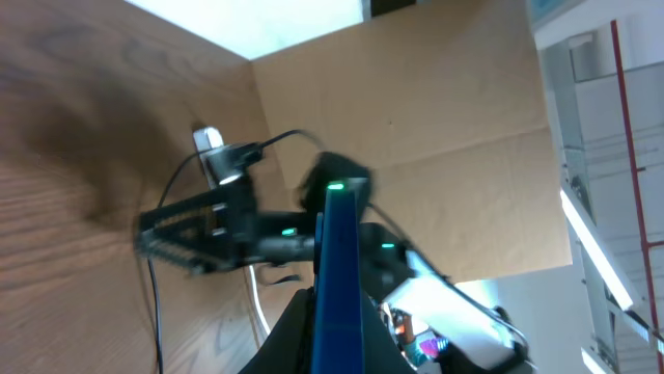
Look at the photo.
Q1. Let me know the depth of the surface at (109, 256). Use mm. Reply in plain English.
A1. Along the camera's viewing axis, the surface at (109, 256) is 384mm out.

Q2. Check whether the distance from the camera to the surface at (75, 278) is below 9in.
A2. No.

